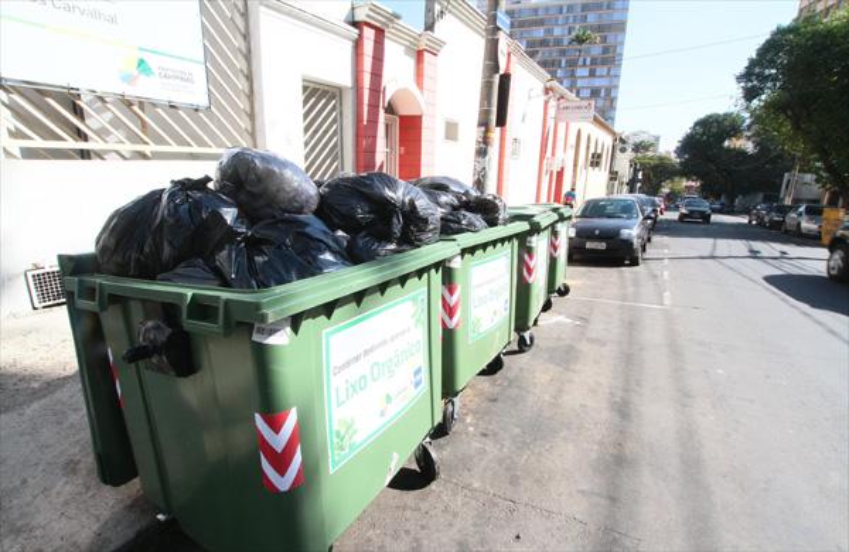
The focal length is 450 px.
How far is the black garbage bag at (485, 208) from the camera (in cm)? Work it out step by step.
Opposite edges: (469, 208), (506, 208)
Physical span ≈ 30.2 cm
Span in the image = 506 - 469 = 37 px
Depth = focal length * physical span / span in the image = 450 * 30.2 / 37 = 367.3 cm
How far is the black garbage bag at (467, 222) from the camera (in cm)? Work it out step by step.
Opposite edges: (440, 231), (488, 225)
Physical span ≈ 33.5 cm
Span in the image = sqrt((488 - 440)^2 + (231 - 225)^2) = 48 px
Depth = focal length * physical span / span in the image = 450 * 33.5 / 48 = 314.1 cm
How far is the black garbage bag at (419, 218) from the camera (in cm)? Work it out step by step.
Opposite edges: (416, 185), (415, 247)
Physical span ≈ 35.0 cm
Span in the image = sqrt((416 - 415)^2 + (247 - 185)^2) = 62 px
Depth = focal length * physical span / span in the image = 450 * 35.0 / 62 = 254.0 cm
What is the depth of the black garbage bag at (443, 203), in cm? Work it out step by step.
Opposite edges: (422, 189), (462, 209)
Physical span ≈ 33.7 cm
Span in the image = sqrt((462 - 422)^2 + (209 - 189)^2) = 45 px
Depth = focal length * physical span / span in the image = 450 * 33.7 / 45 = 337.0 cm
